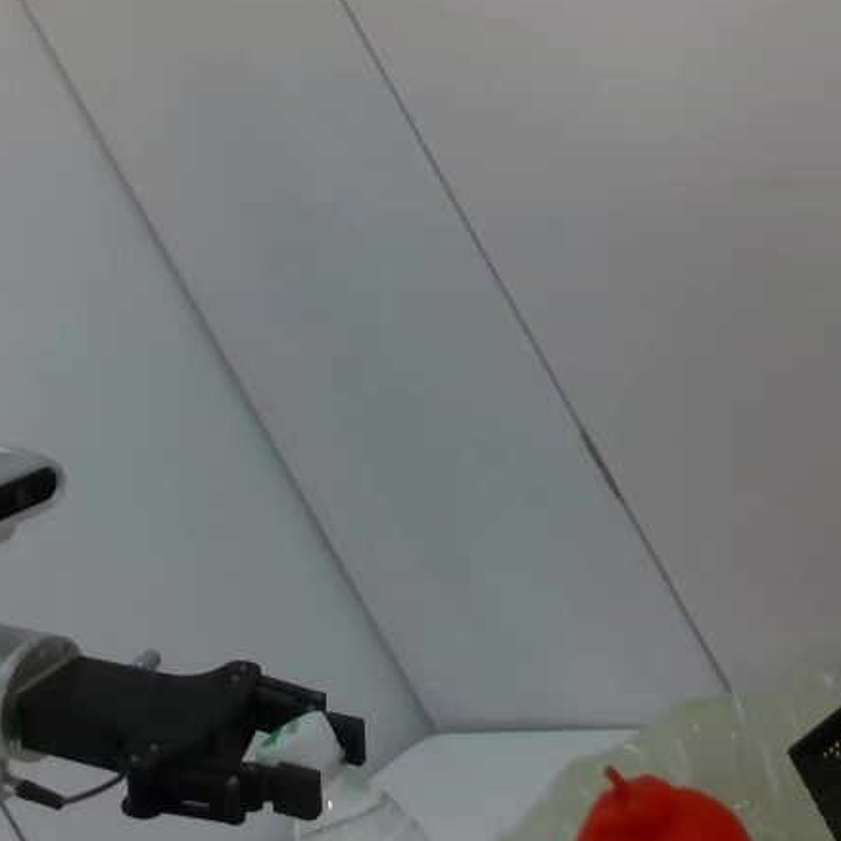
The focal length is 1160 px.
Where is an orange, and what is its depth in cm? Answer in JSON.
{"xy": [663, 840], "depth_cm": 52.5}
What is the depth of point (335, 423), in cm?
95.4
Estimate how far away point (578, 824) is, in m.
0.62
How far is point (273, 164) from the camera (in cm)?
85.2
